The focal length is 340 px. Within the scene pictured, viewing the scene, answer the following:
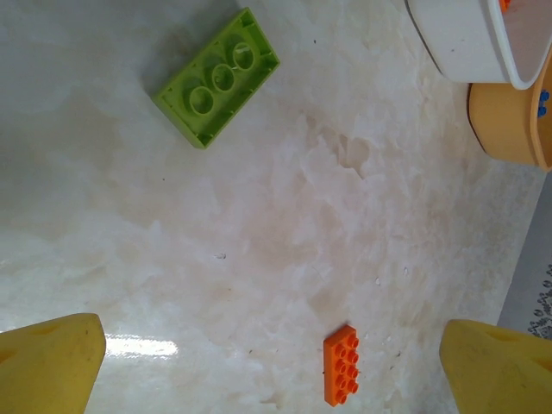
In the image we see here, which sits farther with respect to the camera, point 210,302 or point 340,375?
point 340,375

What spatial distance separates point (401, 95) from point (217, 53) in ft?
0.59

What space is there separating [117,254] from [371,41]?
219 mm

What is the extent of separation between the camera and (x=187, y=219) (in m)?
0.17

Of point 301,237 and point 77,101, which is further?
point 301,237

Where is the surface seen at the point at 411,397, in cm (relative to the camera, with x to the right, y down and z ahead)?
(17.9, 23.7, 42.6)

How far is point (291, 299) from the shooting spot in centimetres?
24.0

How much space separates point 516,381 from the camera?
67 millimetres

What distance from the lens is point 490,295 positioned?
56.7 centimetres

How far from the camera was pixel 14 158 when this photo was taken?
12.4cm

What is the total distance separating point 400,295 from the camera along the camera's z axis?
0.35m

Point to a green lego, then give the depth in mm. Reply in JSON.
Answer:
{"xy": [215, 76], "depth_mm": 160}

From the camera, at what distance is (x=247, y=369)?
0.22 m

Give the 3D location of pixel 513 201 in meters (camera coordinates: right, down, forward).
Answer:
(0.401, -0.014, 0.552)

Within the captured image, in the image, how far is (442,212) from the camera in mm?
377

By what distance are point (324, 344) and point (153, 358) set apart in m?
0.15

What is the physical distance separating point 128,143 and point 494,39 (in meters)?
0.25

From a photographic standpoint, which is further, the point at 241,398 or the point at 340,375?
the point at 340,375
